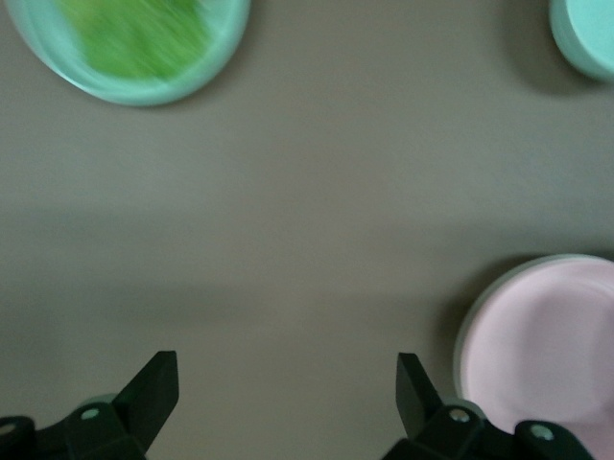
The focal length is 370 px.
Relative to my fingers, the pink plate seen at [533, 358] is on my right.
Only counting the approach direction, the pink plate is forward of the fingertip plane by 6.6 inches.
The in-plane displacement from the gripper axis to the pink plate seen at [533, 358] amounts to 8.5 inches to the right and 2.6 inches down.
